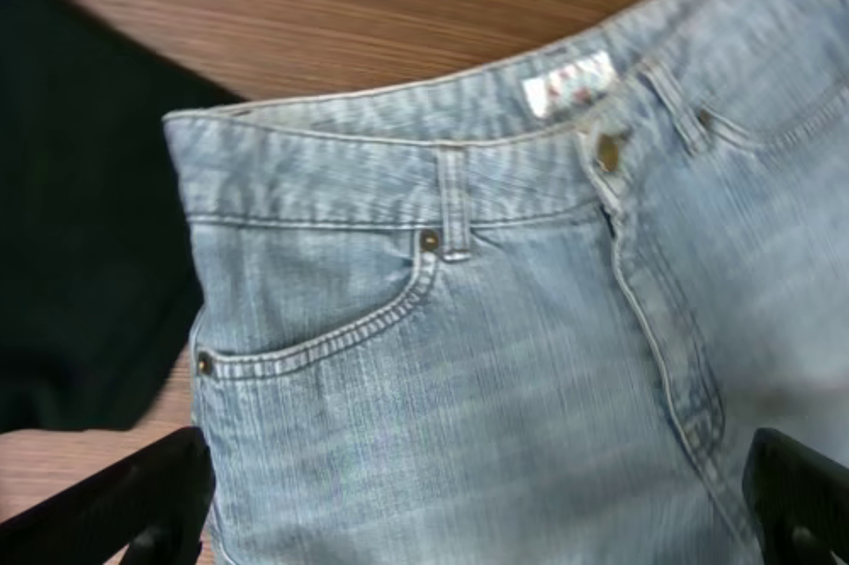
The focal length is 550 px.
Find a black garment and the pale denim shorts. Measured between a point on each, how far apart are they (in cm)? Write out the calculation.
Black garment: pixel (72, 299), depth ~ 22.4 cm
Pale denim shorts: pixel (593, 282), depth ~ 27.2 cm
Offset in the image plane ~ 22.3 cm
Depth offset = 27.2 - 22.4 = 4.8 cm
Straight-line distance = sqrt(offset in the image plane**2 + depth offset**2) = sqrt(22.3**2 + 4.8**2) = 22.8 cm
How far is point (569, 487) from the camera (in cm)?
26.1
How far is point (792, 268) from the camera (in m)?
0.29
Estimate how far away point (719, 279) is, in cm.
28.2
